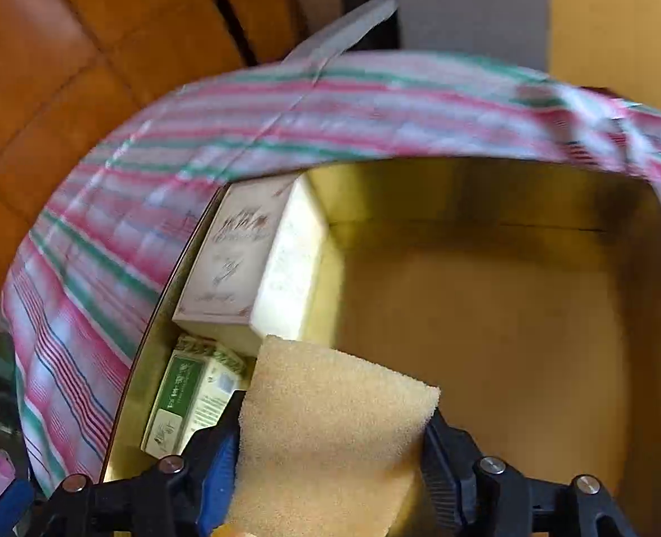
1. Between the point at (462, 282) and the point at (151, 435), which is at greater depth?
point at (462, 282)
2. Locate the striped tabletop and estimate the distance from the camera (meters). Don't guess: give "None" if it isn't shown.
(75, 272), 0.31 m
